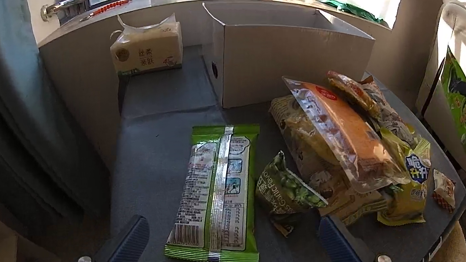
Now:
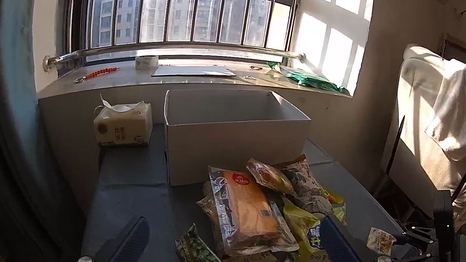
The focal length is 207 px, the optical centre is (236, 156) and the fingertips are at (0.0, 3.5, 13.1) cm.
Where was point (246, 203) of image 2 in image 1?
[348, 121]
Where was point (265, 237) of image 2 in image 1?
[385, 165]
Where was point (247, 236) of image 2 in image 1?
[370, 164]
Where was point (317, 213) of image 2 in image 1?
[402, 142]
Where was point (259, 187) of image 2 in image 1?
[349, 104]
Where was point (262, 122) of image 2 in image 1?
[330, 33]
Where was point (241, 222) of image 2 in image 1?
[355, 145]
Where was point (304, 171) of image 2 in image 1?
[379, 93]
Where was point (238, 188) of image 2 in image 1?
[330, 103]
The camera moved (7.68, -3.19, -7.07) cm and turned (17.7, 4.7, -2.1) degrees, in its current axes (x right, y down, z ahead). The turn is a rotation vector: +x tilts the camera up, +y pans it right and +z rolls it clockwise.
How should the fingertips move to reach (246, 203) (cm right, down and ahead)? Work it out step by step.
Match in image 1: (348, 121)
Lens distortion: too large to triangulate
Depth ~ 24.8 cm
Right of the camera = (x - centre x) * depth / focal length = (246 - 236) * 24.8 / 207 = 1.2 cm
Down from the camera = (y - centre y) * depth / focal length = (203 - 156) * 24.8 / 207 = 5.6 cm
From the fingertips = (right, down, depth) - fingertips = (1.2, 5.6, 24.8) - (0.0, 3.5, 13.1) = (1.2, 2.1, 11.7) cm
Would the fingertips close on that exact spot? no
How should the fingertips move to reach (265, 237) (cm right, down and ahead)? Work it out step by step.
Match in image 1: (385, 165)
Lens distortion: too large to triangulate
Depth ~ 21.0 cm
Right of the camera ~ 3.2 cm
Down from the camera ~ 8.7 cm
From the fingertips = (right, down, depth) - fingertips = (3.2, 8.7, 21.0) - (0.0, 3.5, 13.1) = (3.2, 5.2, 7.9) cm
Would the fingertips close on that exact spot? no
